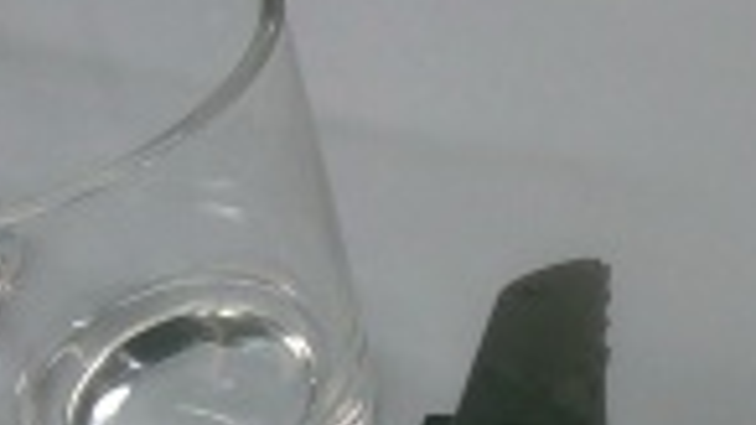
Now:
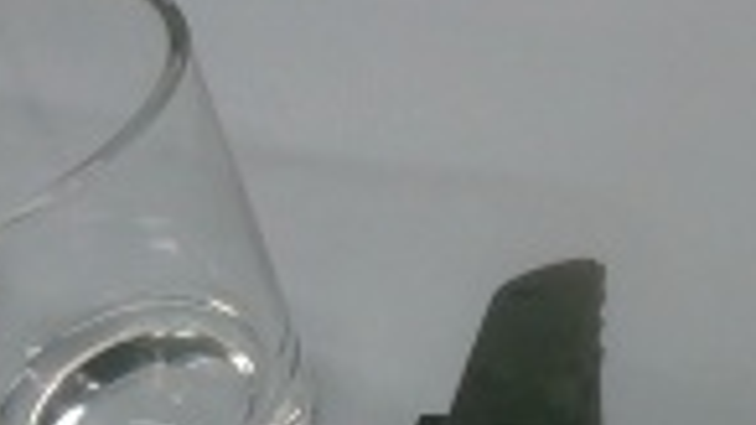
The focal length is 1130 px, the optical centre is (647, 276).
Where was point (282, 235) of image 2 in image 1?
[339, 212]
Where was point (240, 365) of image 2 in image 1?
[297, 350]
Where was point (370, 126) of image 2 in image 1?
[432, 101]
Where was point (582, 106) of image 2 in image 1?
[658, 91]
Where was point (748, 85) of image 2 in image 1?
out of view
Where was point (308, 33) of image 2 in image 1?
out of view
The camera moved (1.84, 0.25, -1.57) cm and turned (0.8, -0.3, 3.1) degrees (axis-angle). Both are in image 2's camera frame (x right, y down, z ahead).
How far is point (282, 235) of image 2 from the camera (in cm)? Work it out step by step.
Match in image 1: (339, 212)
Lens distortion: small
Without the rotation = (339, 212) rotated by (-0.8, 0.3, -3.1) degrees = (343, 244)
Parallax in x = 343 − 282 = 61 px
Pixels from centre = 343 − 647 = -304 px
Depth = (focal length × move right − pixels from centre × move ahead) / parallax = (1130 × 1.84 − (-304) × (-1.57)) / 61 = (2079.2 − 477.28) / 61 = 1601.92 / 61 = 26.3 cm
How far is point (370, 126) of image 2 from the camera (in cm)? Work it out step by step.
Match in image 1: (432, 101)
Lens distortion: small
Without the rotation = (432, 101) rotated by (-0.8, 0.3, -3.1) degrees = (430, 129)
Parallax in x = 430 − 370 = 60 px
Pixels from centre = 430 − 647 = -217 px
Depth = (focal length × move right − pixels from centre × move ahead) / parallax = (1130 × 1.84 − (-217) × (-1.57)) / 60 = (2079.2 − 340.69) / 60 = 1738.51 / 60 = 29.0 cm
